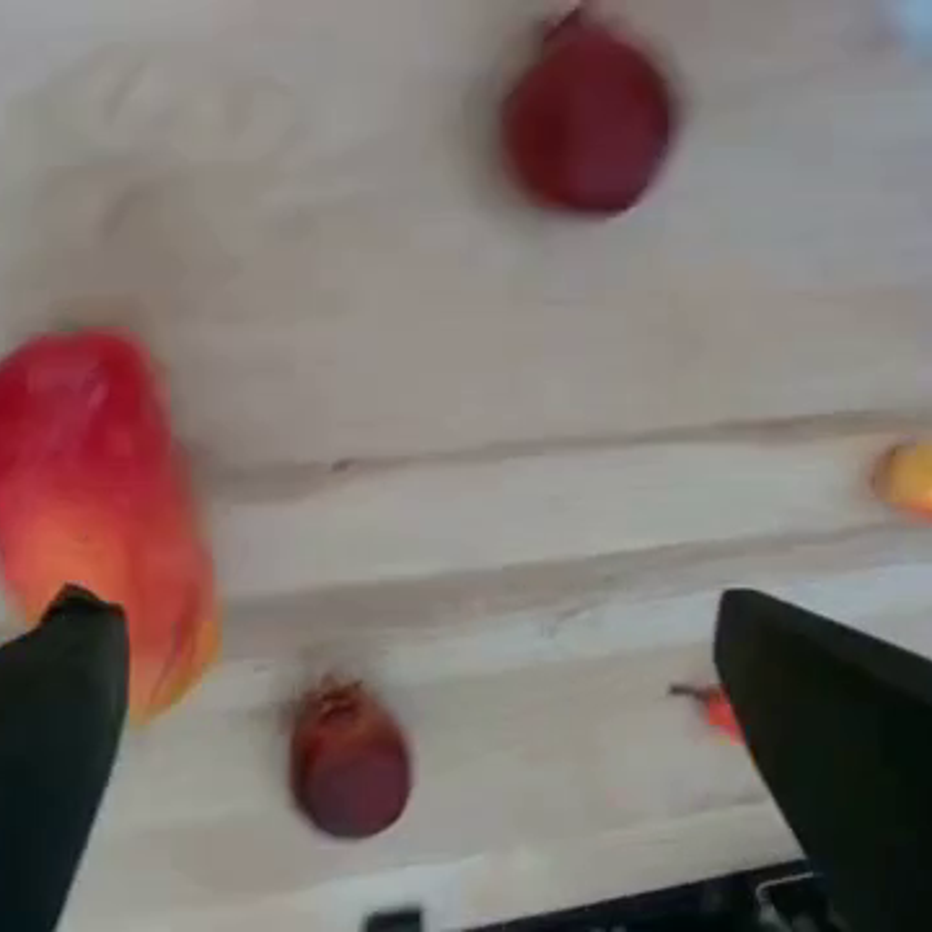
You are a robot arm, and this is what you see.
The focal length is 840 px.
1. Which of the long red-and-yellow fruit at (86, 490) or the red fruit at (586, 107) could be slid left, as the camera sees it, without getting any closer to the other?
the long red-and-yellow fruit
2. If this photo were flipped left-to-right, would the long red-and-yellow fruit at (86, 490) be to the right or left of the red fruit at (586, 107)?
right
3. Tearing strips off a print of this image starting at its top, which of the red fruit at (586, 107) or the long red-and-yellow fruit at (86, 490) is torn away first?
the red fruit
